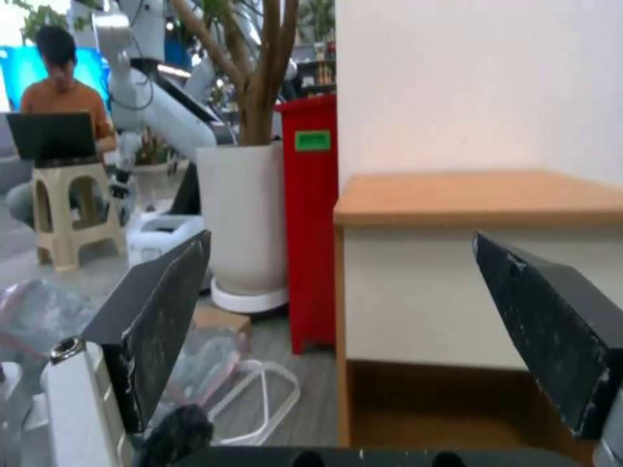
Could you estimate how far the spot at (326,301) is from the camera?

93.9 centimeters

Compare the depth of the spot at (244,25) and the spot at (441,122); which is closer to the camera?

The spot at (441,122)

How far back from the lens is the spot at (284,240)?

108.9 centimeters

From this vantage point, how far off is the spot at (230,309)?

111.5 centimeters

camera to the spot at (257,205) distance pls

102.2 centimeters

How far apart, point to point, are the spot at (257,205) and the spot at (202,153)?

22.7 centimeters

